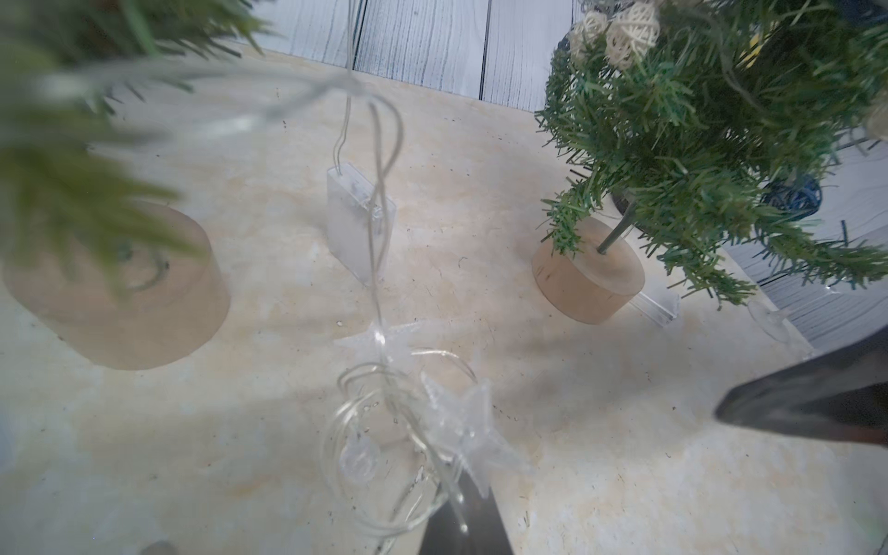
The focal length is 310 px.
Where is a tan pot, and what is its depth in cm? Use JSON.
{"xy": [590, 282], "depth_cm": 28.8}
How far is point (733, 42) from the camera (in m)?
0.17
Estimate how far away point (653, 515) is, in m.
0.23
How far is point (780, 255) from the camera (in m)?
0.20
